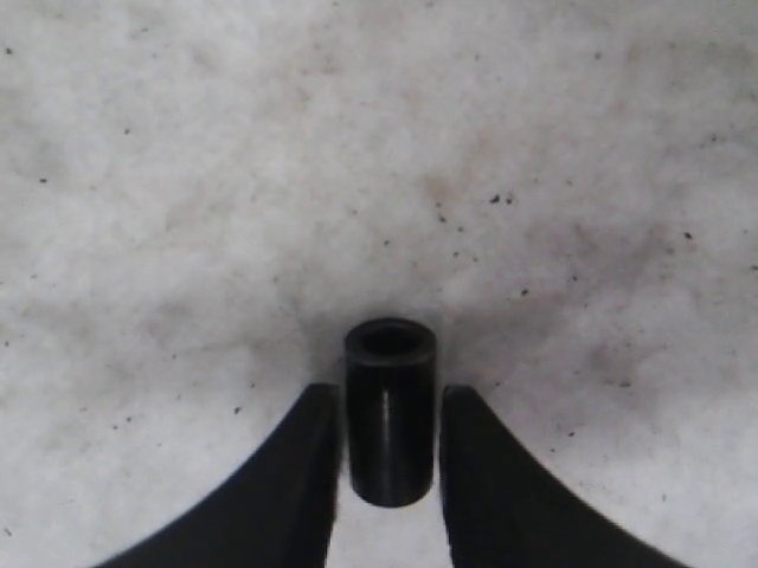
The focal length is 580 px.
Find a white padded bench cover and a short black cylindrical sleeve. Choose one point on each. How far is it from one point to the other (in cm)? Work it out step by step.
White padded bench cover: pixel (178, 176), depth: about 10.5 cm
Short black cylindrical sleeve: pixel (391, 407), depth: about 10.6 cm
Difference in the image plane: about 5.7 cm
Depth difference = 10.6 - 10.5 = 0.1 cm
Distance = sqrt(difference in the image plane^2 + depth difference^2) = sqrt(5.7^2 + 0.1^2) = 5.7 cm
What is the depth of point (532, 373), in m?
0.126
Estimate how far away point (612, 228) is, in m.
0.114
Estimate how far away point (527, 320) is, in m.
0.121
